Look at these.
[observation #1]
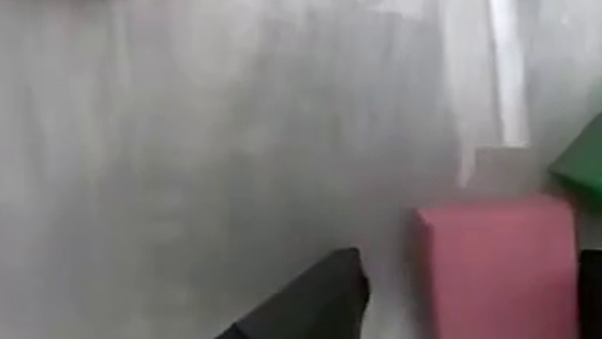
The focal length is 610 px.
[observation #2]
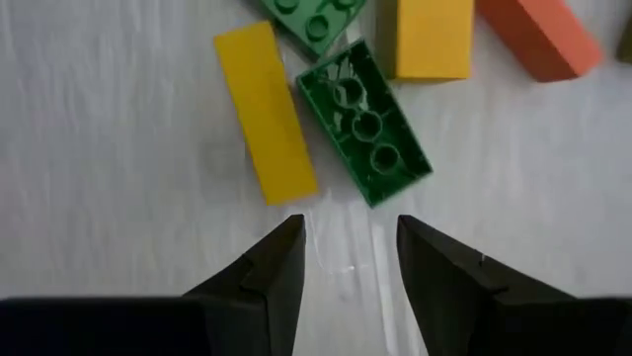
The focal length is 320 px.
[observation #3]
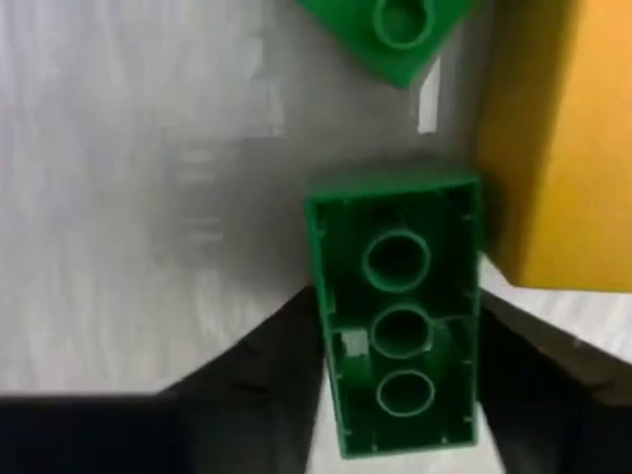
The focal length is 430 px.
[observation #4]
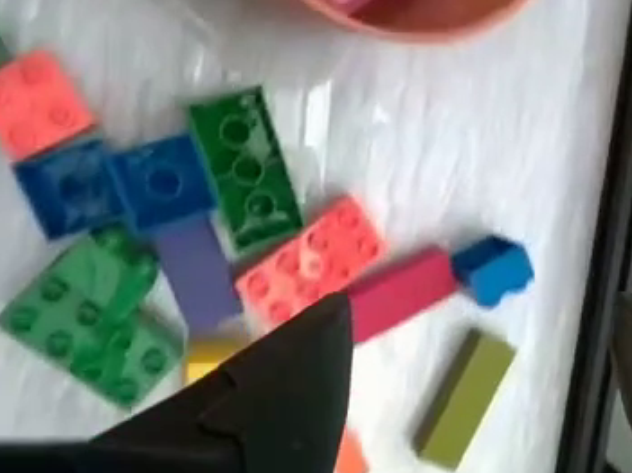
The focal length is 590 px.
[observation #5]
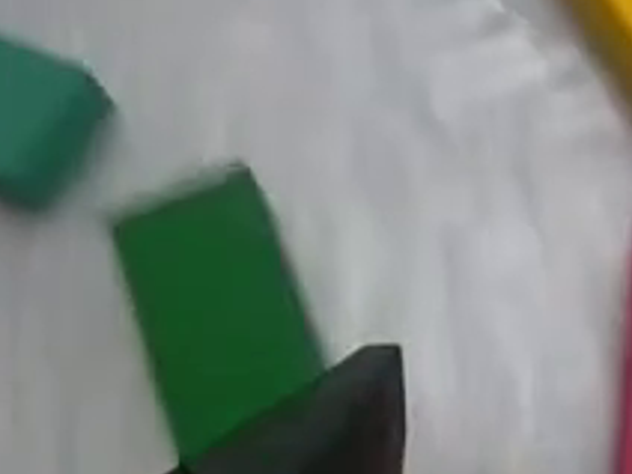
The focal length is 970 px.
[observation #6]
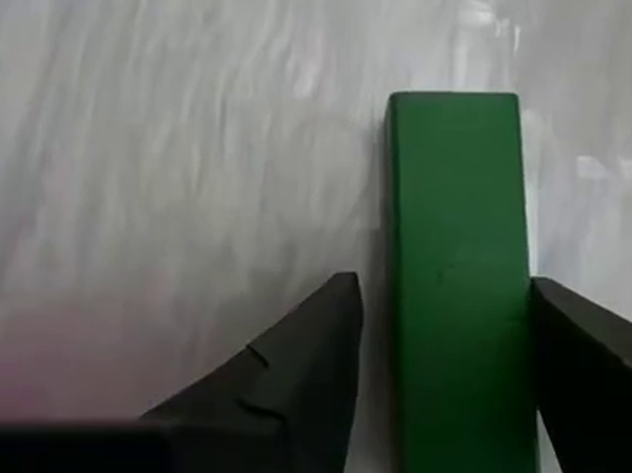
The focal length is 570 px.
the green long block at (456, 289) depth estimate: 96 mm
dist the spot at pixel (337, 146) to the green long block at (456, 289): 37 mm
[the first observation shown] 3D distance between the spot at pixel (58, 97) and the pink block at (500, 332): 78 mm
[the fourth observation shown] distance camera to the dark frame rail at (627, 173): 294 mm
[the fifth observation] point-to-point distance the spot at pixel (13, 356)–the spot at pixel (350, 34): 83 mm
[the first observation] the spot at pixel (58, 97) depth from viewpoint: 102 mm
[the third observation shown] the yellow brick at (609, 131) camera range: 61 mm
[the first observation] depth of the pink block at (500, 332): 89 mm
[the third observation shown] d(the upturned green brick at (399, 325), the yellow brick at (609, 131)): 50 mm
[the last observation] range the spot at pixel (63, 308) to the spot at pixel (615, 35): 124 mm
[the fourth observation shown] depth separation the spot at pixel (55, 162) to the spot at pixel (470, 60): 40 mm
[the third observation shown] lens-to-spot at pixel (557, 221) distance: 67 mm
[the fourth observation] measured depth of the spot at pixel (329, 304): 102 mm
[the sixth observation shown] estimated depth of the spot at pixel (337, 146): 112 mm
